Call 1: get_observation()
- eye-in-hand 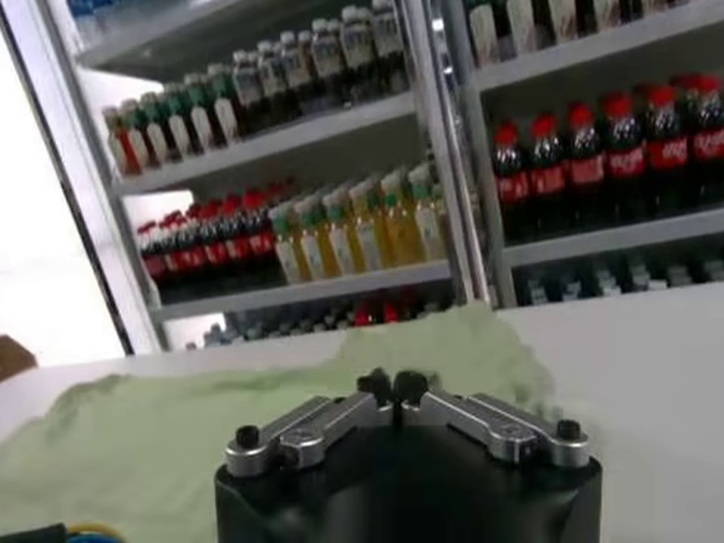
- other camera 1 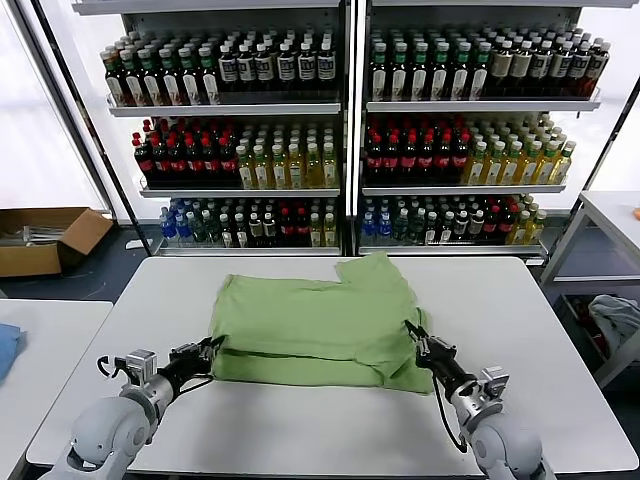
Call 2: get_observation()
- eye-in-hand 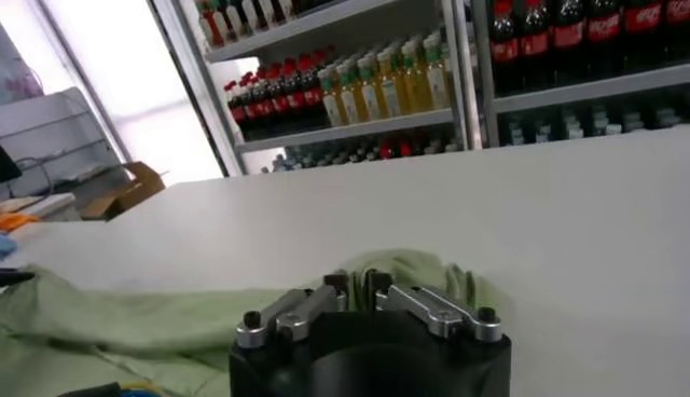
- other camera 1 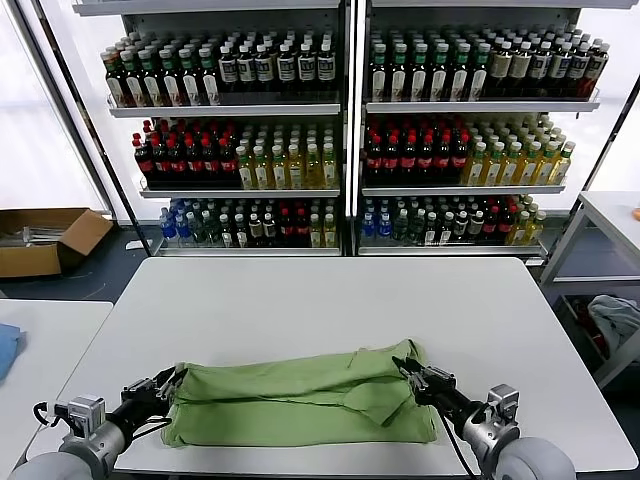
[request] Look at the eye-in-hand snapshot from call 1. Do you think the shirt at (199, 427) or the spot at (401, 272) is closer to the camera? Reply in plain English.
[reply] The shirt at (199, 427), it seems.
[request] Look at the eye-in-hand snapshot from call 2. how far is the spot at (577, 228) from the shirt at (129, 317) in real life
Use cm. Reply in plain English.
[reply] Estimated: 48.0 cm.
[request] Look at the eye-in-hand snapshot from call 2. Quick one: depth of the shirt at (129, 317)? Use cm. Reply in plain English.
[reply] Looks like 39.7 cm.
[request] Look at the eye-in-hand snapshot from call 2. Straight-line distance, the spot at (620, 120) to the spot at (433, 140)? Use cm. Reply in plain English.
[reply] I'd say 54.5 cm.
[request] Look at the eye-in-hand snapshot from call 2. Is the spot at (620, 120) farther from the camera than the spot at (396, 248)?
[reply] Yes
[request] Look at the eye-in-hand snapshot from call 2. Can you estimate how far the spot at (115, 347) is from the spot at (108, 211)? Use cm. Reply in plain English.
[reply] It's about 262.2 cm.
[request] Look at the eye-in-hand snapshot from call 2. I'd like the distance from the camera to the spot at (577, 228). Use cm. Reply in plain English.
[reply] The camera is 34.3 cm from the spot at (577, 228).
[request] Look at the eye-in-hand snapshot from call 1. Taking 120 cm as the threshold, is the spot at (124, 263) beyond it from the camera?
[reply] Yes
